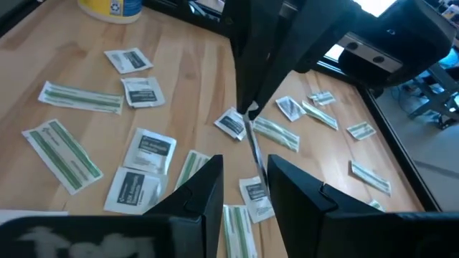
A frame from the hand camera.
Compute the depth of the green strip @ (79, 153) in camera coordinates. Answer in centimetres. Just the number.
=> 25.3
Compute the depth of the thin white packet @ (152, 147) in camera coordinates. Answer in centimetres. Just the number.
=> 29.2
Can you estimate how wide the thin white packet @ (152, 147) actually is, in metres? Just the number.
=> 0.051
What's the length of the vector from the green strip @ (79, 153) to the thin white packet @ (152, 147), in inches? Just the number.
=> 3.1
